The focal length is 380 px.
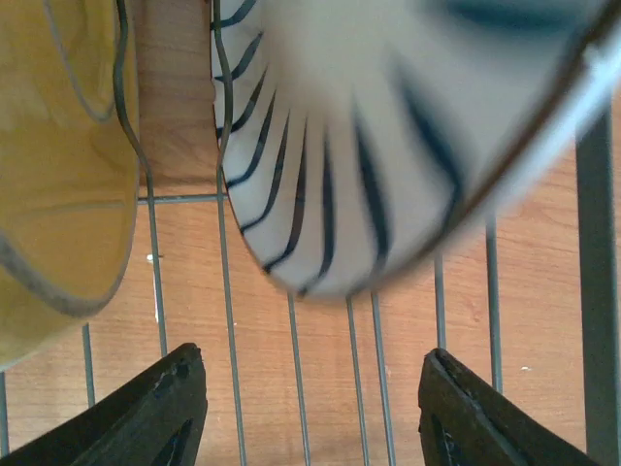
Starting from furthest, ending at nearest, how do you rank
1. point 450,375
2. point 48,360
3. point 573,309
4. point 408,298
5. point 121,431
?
point 573,309 > point 408,298 > point 48,360 > point 450,375 > point 121,431

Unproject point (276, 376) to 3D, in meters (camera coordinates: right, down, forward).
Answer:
(-0.018, 0.076, 0.199)

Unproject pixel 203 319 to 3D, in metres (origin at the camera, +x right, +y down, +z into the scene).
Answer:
(-0.053, 0.044, 0.189)

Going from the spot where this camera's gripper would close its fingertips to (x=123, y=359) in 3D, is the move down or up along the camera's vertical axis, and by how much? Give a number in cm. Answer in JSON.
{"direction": "down", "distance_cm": 2.8}

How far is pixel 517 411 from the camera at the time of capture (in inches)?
2.47

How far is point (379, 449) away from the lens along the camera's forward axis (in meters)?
0.216

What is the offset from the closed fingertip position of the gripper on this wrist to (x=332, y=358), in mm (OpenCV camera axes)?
(11, 38, 113)

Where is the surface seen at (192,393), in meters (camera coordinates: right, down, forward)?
(-0.027, 0.037, 0.086)

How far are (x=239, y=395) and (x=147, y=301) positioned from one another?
0.067 metres

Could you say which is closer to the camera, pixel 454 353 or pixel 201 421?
pixel 201 421

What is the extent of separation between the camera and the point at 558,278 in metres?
0.260

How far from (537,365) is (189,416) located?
9.86 inches

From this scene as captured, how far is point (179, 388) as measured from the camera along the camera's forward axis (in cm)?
7.7

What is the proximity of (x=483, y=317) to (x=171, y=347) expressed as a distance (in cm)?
18.7

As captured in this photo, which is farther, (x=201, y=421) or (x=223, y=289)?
(x=223, y=289)

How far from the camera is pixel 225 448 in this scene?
191 millimetres

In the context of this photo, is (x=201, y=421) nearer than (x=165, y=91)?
Yes

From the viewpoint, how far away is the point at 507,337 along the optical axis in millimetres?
246

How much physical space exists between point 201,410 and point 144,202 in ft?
0.391

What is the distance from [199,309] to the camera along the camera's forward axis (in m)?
0.189

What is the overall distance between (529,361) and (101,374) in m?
0.255

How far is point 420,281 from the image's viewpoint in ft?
0.747

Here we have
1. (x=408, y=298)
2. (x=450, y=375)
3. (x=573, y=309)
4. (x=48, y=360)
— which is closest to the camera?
(x=450, y=375)

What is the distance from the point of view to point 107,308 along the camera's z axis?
0.177 meters

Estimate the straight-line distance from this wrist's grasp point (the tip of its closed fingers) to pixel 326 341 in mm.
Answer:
116

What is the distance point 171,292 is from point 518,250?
21.7 cm

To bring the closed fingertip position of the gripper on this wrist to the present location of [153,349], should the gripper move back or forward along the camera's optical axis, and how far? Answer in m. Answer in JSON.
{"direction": "forward", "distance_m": 0.086}
